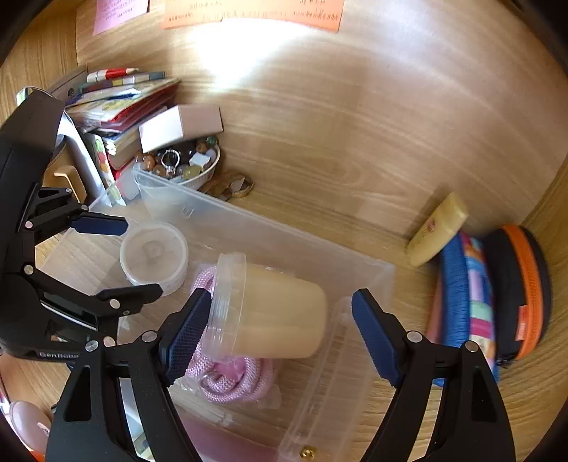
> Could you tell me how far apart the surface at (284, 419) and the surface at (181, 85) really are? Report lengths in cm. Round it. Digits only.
37
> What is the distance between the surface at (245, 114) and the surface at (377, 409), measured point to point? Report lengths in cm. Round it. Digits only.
33
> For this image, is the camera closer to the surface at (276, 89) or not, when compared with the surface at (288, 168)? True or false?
True
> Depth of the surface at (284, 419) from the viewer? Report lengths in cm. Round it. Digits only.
13
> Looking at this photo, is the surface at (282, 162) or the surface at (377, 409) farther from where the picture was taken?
surface at (282, 162)
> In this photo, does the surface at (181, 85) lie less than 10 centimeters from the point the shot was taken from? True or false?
False
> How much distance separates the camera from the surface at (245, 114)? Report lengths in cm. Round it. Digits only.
22
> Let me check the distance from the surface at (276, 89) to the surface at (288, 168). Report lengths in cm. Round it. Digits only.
10
